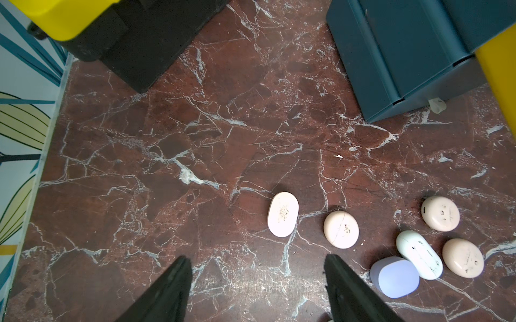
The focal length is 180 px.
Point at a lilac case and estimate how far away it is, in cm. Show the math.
Pixel: (395, 275)
Edges: (375, 285), (415, 267)
Size in the image = sqrt((415 - 375)**2 + (285 - 267)**2) = 44 px
Real size ~ 6.2 cm
Depth = focal length * real size / size in the image = 180 * 6.2 / 44 = 25.4 cm
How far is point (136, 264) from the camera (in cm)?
26.2
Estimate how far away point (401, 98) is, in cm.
23.4
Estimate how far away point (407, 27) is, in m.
0.201
